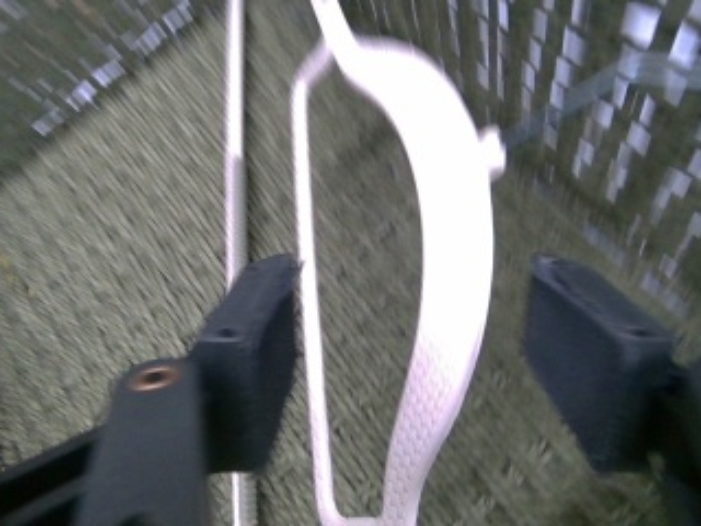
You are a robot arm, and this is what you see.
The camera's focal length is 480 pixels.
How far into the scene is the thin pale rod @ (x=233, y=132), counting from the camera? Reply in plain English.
The scene depth at the thin pale rod @ (x=233, y=132) is 0.240 m.
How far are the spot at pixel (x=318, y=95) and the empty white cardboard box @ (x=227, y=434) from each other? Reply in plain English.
I can't see the empty white cardboard box here.
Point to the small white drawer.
No small white drawer in view, so I can't say.
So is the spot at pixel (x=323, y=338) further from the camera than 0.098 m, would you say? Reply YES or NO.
YES.
